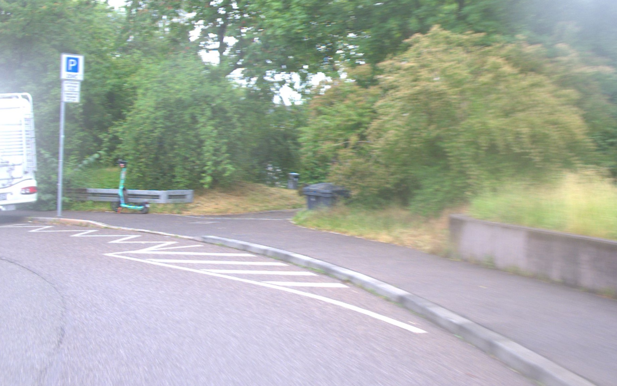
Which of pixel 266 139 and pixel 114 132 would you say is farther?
pixel 266 139

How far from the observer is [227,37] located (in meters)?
33.7

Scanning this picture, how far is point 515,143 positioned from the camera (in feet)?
58.9

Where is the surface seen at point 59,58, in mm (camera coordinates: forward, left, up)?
(31736, 6865, 3670)

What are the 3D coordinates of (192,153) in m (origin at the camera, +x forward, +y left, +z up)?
(27.90, 2.81, 0.96)

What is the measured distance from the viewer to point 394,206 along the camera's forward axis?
2145 centimetres

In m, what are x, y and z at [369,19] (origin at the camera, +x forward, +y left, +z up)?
(25.23, -1.35, 3.79)

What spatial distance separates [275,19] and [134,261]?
31.0 ft

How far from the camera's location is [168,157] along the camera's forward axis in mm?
28379

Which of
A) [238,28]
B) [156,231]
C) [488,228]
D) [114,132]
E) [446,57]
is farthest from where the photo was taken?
[114,132]

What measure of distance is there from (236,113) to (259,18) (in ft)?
9.55

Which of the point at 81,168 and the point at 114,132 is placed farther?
the point at 114,132

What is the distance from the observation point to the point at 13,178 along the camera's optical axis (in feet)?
85.6

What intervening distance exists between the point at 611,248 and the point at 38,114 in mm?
18061

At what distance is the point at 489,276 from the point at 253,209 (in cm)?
1437

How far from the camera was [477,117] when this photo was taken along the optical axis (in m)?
18.8

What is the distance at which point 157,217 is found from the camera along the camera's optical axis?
83.6 ft

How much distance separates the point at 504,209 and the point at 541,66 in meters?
5.20

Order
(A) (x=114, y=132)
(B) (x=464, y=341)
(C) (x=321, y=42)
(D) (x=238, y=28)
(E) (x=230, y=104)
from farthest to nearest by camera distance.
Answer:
(A) (x=114, y=132)
(D) (x=238, y=28)
(E) (x=230, y=104)
(C) (x=321, y=42)
(B) (x=464, y=341)

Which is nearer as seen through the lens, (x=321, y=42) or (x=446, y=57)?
(x=446, y=57)

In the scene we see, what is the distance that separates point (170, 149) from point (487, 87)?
33.0 feet

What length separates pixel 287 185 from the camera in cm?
3618

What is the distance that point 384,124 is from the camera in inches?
743
